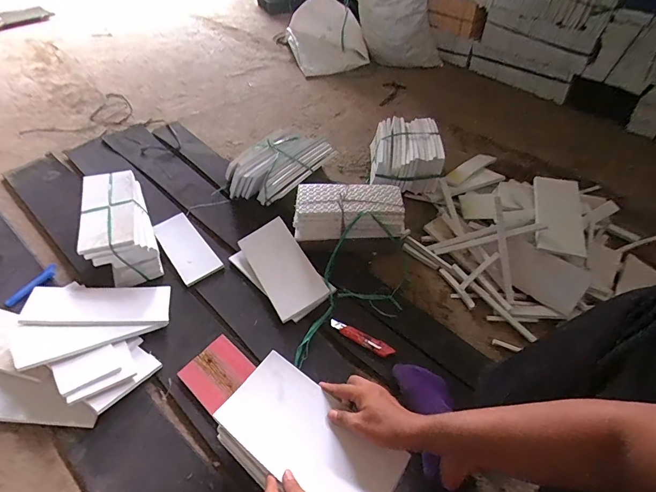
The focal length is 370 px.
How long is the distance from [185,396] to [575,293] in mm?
941

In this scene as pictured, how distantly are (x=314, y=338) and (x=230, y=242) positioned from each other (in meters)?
0.391

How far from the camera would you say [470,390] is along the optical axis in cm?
76.4

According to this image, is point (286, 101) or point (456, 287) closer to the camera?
point (456, 287)

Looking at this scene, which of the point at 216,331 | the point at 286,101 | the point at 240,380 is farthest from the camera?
the point at 286,101

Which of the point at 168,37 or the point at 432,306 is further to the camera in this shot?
the point at 168,37

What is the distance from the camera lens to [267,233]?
946mm

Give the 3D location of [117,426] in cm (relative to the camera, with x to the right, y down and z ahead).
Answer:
(-41.0, 35.2, 71.3)

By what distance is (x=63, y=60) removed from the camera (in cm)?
166.8

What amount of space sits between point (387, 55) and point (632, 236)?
129.6cm

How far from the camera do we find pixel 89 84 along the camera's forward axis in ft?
5.139

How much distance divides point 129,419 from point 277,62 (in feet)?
5.476

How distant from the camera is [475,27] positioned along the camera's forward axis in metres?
1.895

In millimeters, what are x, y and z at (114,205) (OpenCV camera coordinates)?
(-530, -102, 911)

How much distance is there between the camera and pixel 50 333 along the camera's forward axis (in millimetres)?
740

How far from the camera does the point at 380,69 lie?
1.718 m

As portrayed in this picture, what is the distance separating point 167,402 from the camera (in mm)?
753

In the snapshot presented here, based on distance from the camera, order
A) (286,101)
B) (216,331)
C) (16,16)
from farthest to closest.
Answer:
(16,16)
(286,101)
(216,331)

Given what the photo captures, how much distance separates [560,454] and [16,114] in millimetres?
1921

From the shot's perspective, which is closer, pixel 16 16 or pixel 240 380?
pixel 240 380

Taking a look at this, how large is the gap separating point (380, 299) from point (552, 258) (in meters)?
0.434

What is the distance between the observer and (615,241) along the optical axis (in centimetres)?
103.6

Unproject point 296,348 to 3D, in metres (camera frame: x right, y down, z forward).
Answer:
(-0.072, 0.236, 0.846)
